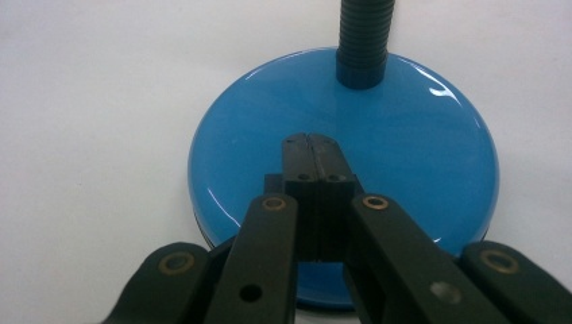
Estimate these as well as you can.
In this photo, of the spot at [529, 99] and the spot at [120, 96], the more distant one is the spot at [120, 96].
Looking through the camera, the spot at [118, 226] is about 14.1 centimeters away.
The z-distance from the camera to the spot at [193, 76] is 20.6 centimeters.
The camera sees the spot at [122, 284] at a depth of 12.5 centimeters.
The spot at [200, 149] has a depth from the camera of 13.5 centimeters.
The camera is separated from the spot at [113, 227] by 14.1 centimeters.
